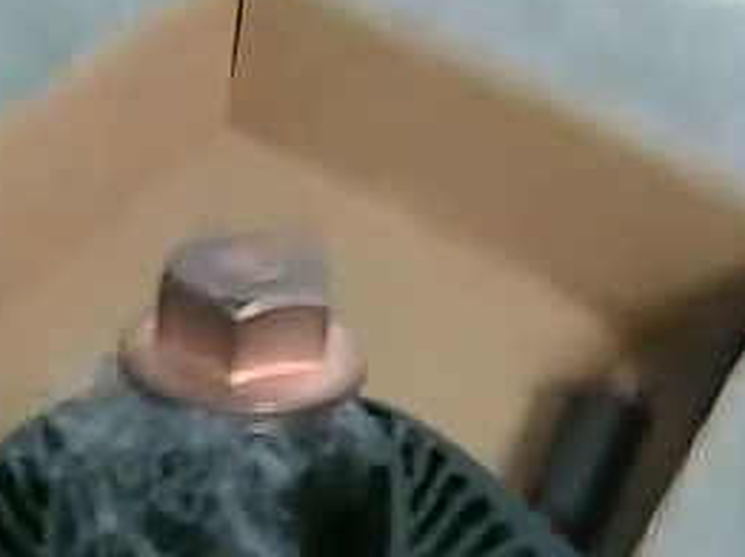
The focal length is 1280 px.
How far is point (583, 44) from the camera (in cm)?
41.3
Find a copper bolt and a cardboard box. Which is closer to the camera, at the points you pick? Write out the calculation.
Copper bolt: at (241, 338), depth ≈ 10.3 cm
Cardboard box: at (515, 252), depth ≈ 32.6 cm
Comparison: 10.3 < 32.6
Closer: copper bolt
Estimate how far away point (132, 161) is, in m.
0.324
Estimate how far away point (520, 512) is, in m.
0.105
